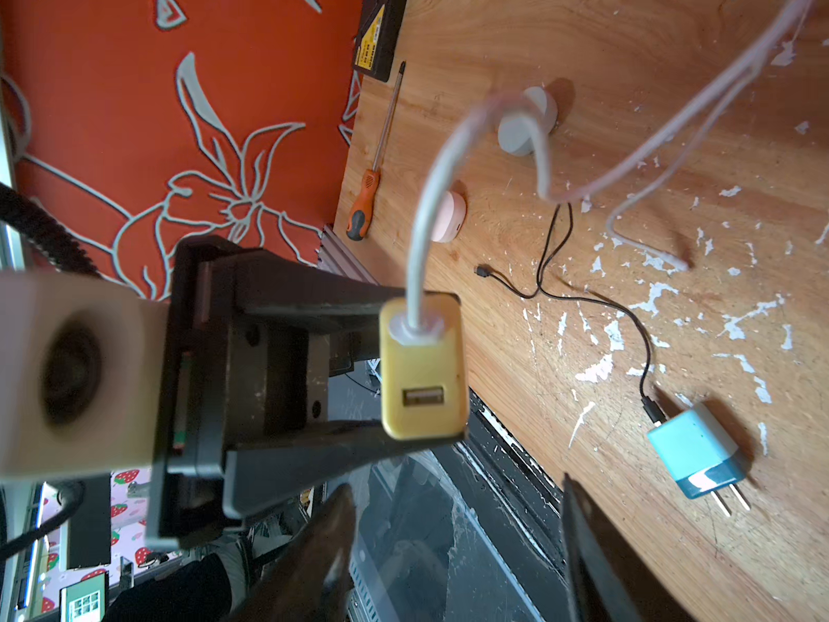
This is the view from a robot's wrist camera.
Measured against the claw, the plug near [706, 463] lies right.
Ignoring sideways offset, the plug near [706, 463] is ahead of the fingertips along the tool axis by 0.096 meters.
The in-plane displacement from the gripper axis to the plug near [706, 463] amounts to 0.158 meters to the right and 0.098 meters down.
